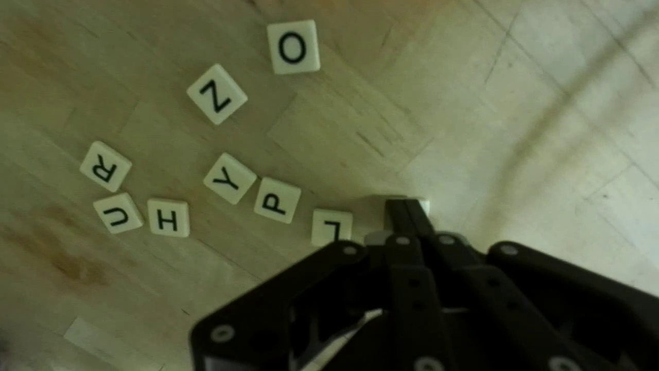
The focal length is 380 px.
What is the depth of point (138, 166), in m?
0.179
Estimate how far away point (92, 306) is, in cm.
21.8
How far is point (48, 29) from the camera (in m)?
0.157
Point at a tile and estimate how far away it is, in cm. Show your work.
Position in the image: (229, 179)
Endpoints: (213, 166), (246, 191)
Size in the image = √((246 - 213)² + (191 - 166)²) = 41 px
Actual size ≈ 1.9 cm
Distance = focal length · actual size / size in the image = 380 · 1.9 / 41 = 17.6 cm
